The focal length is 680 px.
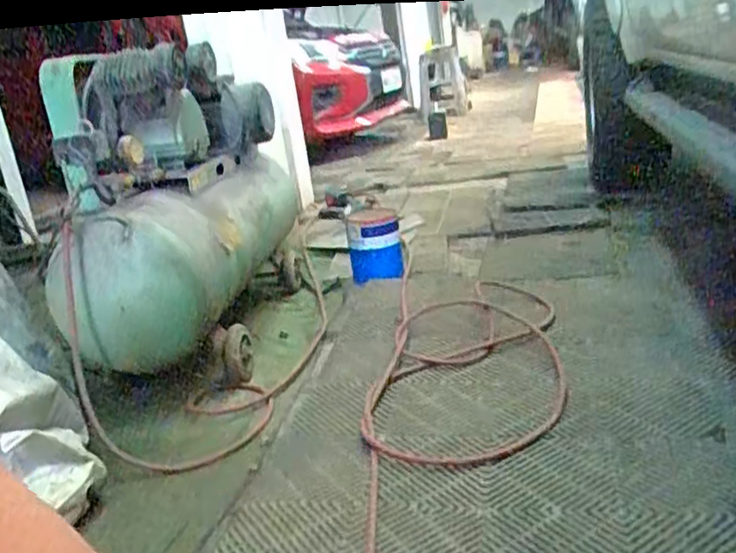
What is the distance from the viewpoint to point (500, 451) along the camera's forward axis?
1.210 metres

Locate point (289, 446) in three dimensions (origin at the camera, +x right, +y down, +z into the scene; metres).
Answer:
(-0.155, 0.336, 1.344)

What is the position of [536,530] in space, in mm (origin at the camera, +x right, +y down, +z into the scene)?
(254, 381, 1025)

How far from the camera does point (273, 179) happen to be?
2.133 metres

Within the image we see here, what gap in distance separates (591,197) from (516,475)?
188.4 centimetres

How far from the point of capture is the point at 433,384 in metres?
1.470

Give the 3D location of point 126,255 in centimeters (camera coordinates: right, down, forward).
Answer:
(-48.7, -4.2, 137.3)

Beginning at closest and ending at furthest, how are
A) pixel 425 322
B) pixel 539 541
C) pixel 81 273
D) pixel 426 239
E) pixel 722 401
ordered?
pixel 539 541 → pixel 722 401 → pixel 81 273 → pixel 425 322 → pixel 426 239

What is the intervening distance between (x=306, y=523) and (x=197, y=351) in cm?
57.4

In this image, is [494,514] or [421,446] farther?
[421,446]

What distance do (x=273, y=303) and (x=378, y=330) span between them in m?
0.542

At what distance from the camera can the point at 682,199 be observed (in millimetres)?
1933

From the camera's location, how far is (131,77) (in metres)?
1.505

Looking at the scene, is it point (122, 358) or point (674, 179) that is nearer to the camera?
point (122, 358)

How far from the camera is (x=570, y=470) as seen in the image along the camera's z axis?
1.139 m

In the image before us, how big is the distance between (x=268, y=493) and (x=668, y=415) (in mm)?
738

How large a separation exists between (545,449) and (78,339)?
940mm

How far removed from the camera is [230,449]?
139.0 cm

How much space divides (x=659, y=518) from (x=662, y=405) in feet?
1.064

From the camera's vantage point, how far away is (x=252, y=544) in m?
1.060

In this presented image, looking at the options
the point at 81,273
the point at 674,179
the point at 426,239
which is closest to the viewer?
the point at 81,273

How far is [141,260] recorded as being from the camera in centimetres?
136.6

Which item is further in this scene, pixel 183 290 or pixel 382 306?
pixel 382 306
